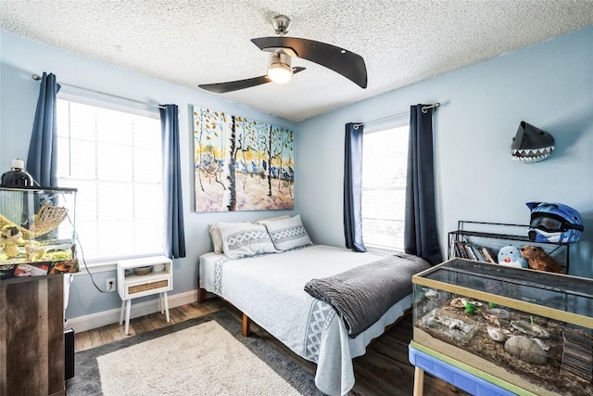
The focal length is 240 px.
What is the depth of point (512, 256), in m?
1.866
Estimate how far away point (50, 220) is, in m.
1.418
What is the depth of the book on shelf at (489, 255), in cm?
202.7
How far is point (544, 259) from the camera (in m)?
1.741
